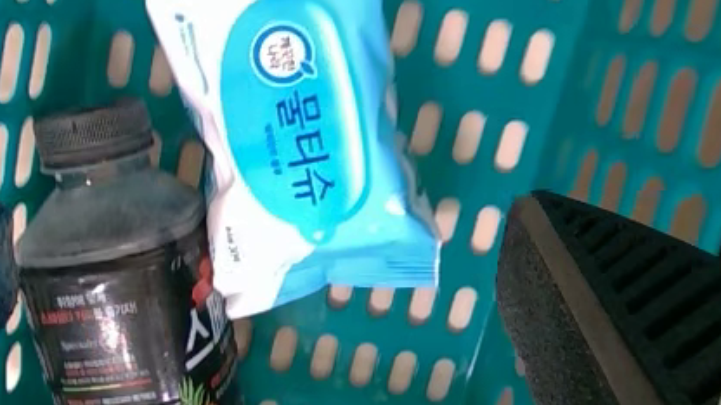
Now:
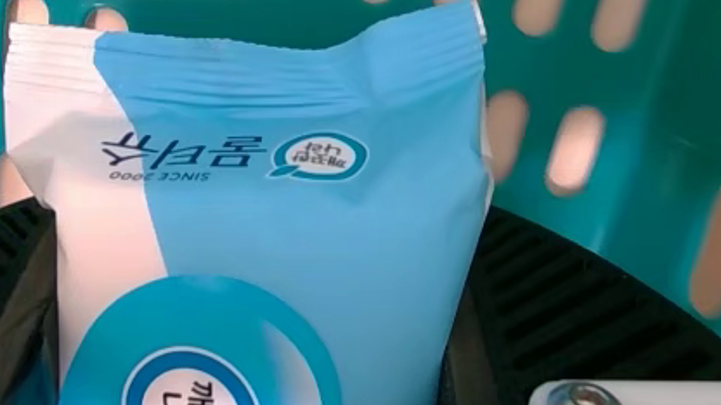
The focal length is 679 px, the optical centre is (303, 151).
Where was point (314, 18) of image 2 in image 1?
out of view
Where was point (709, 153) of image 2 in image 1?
[607, 45]
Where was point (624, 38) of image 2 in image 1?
out of view
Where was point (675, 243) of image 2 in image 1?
[591, 97]
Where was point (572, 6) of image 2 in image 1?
out of view
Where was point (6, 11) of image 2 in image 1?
out of view
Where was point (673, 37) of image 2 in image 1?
out of view
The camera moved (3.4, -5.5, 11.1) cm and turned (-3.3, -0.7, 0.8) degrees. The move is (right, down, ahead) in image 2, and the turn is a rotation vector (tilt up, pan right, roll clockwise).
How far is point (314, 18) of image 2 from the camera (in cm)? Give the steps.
In image 1: out of view, so can't triangulate
Depth ≈ 14.8 cm
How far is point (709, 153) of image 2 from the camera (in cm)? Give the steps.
In image 1: (607, 45)
Lens distortion: small
Without the rotation = (607, 45) rotated by (3.3, 0.7, -0.8) degrees = (619, -1)
Parallax in y = -1 − 153 = -154 px
Pixels from centre = -1 − 151 = -152 px
Depth = (focal length × move down − pixels from centre × move ahead) / parallax = (679 × (-5.5) − (-152) × 11.1) / (-154) = (-3734.5 − (-1687.2)) / (-154) = -2047.3 / (-154) = 13.3 cm
